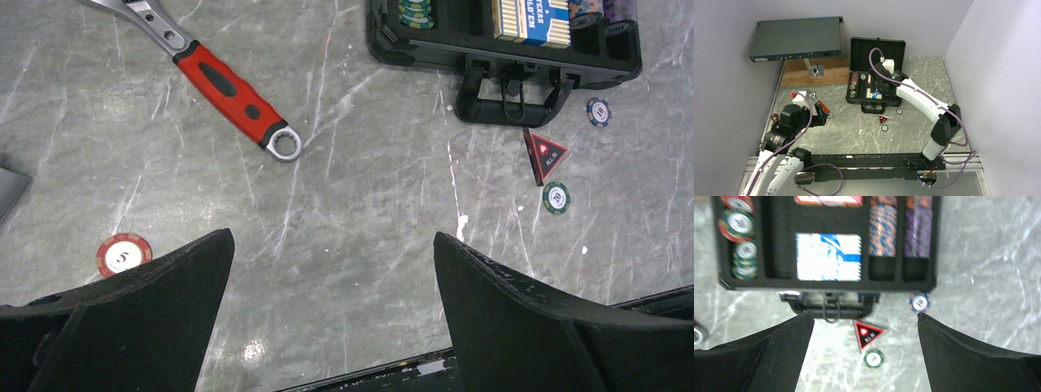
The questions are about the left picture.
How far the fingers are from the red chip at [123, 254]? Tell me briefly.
About 22.4 centimetres from the red chip at [123, 254].
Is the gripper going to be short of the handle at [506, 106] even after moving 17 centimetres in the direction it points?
yes
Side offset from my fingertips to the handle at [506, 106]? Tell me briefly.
17.7 centimetres to the right, approximately.
